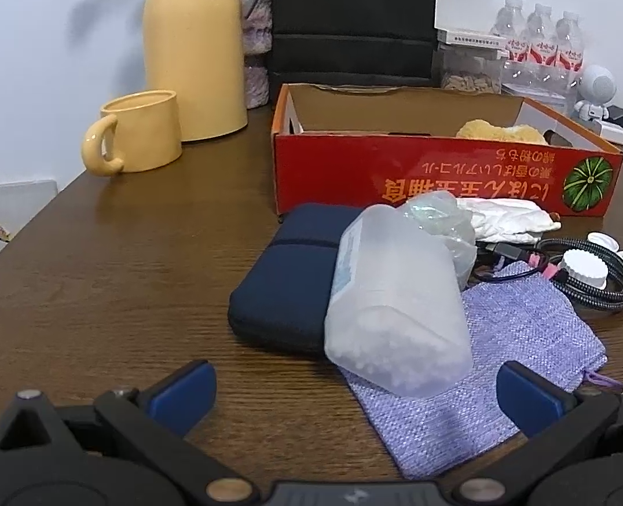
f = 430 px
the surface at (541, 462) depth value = 0.06 m.
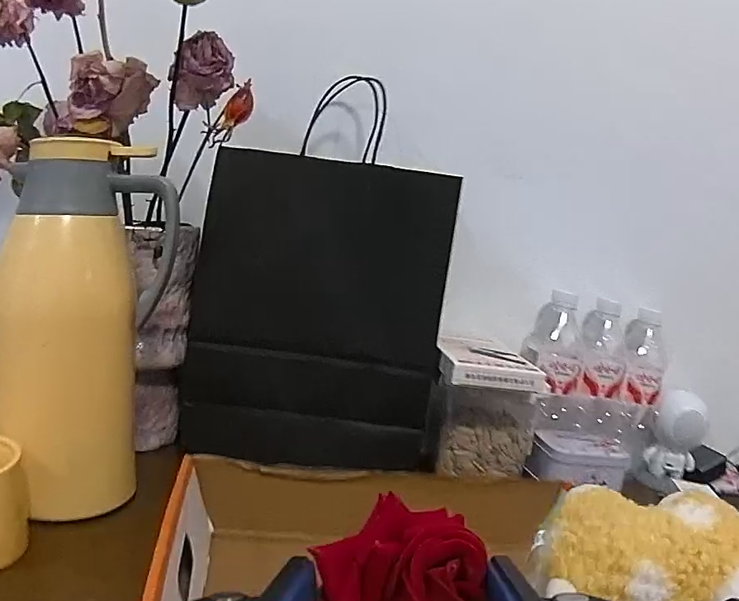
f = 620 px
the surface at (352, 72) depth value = 0.70 m.
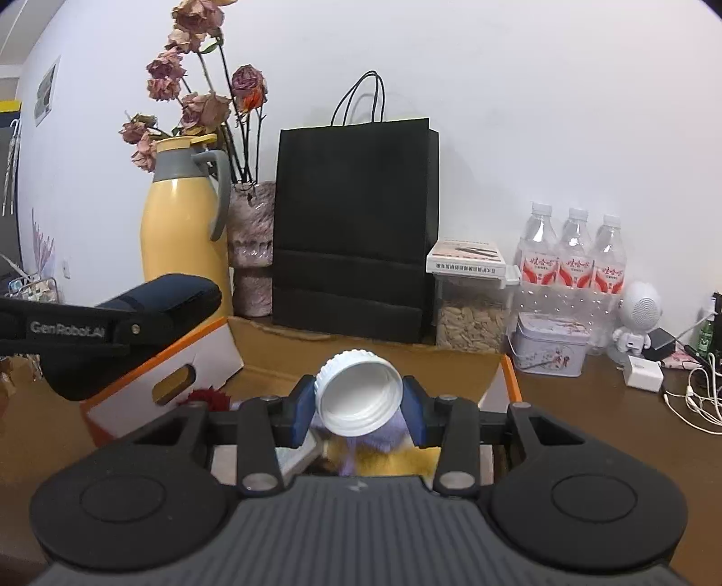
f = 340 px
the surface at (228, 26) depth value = 0.55 m.
